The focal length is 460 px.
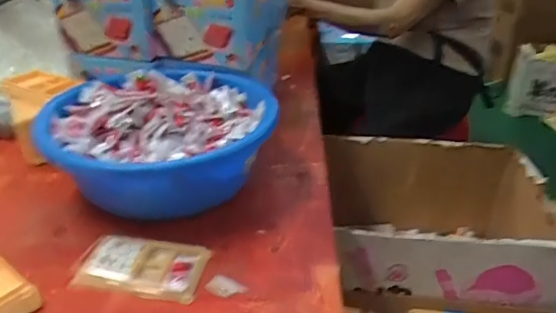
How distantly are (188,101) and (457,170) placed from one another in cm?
67.1

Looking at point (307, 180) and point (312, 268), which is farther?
point (307, 180)

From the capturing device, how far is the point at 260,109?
0.682 metres

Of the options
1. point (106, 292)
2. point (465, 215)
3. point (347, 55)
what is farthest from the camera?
point (347, 55)

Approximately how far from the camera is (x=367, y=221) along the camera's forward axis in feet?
3.834

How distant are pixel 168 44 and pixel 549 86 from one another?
230.5cm

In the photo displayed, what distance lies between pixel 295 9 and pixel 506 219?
0.789 m

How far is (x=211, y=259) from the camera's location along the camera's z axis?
1.823 feet

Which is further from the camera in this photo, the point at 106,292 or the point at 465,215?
the point at 465,215

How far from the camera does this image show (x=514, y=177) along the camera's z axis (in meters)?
1.085

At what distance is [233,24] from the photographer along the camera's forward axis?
73.3cm

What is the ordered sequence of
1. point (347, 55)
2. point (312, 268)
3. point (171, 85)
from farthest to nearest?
point (347, 55) > point (171, 85) > point (312, 268)

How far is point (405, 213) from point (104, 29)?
810 millimetres

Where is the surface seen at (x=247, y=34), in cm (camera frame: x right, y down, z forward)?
(-5.0, -20.4, 76.4)

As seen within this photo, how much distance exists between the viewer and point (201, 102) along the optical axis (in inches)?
29.76

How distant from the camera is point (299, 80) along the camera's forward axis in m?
1.074

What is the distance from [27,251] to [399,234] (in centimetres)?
88.9

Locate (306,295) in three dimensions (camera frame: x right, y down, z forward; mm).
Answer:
(31, 155, 511)

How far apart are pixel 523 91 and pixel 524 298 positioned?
194.2cm

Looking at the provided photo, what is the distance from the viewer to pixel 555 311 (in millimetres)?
792

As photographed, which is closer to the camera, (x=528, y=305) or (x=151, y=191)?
(x=151, y=191)

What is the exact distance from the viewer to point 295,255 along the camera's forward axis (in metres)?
0.567

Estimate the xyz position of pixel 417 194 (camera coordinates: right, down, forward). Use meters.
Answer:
(0.344, 0.094, 1.128)
